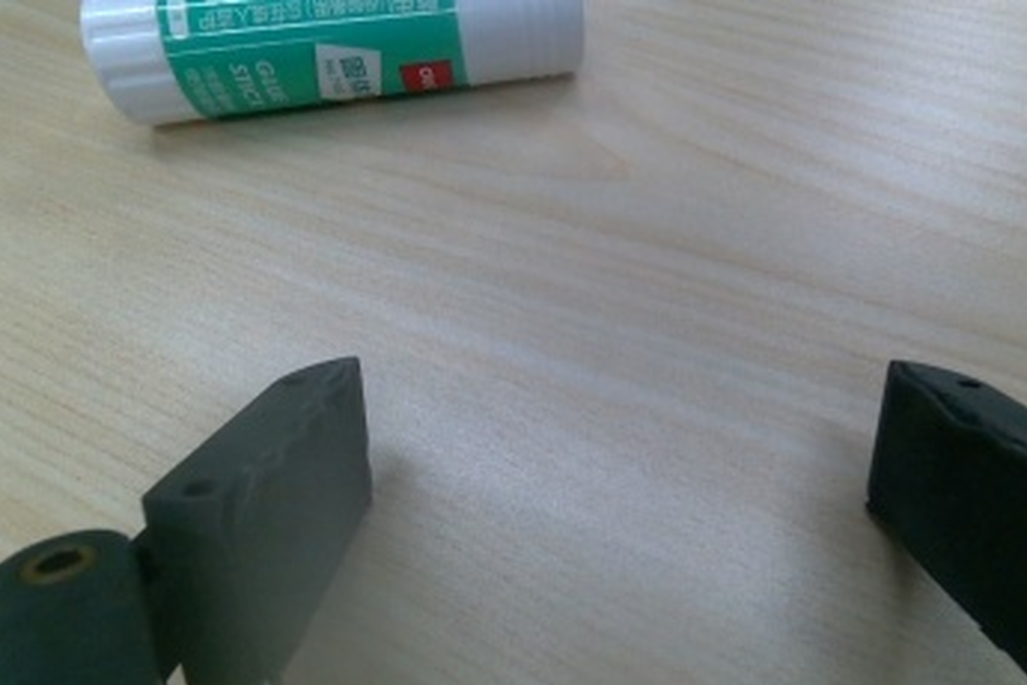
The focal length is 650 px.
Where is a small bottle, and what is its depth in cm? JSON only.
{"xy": [194, 58], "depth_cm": 12.5}
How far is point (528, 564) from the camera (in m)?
0.098
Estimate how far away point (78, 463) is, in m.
0.105
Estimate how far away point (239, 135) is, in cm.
14.1
